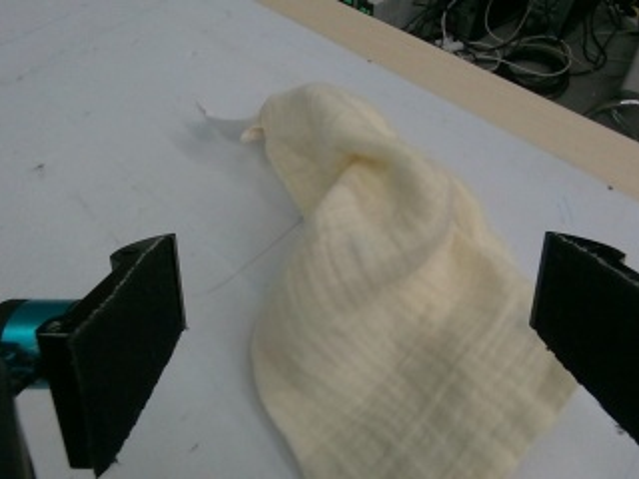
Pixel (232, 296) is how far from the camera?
24 centimeters.
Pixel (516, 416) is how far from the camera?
17 centimeters.
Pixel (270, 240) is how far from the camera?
26 centimeters.
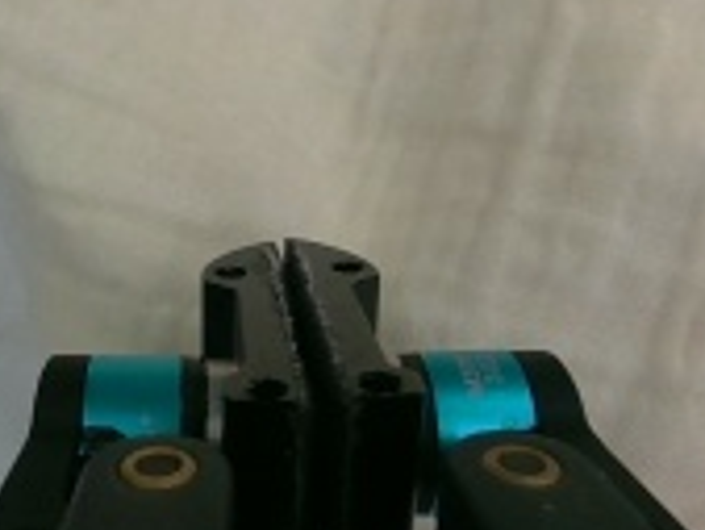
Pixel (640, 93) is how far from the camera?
15 centimeters.
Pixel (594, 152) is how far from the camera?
15 centimeters.
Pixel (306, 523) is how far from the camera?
8 centimeters.
